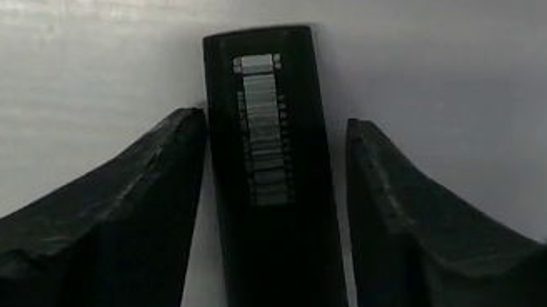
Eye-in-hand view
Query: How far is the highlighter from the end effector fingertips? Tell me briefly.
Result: Straight-line range from the fingertips to the highlighter: 3 centimetres.
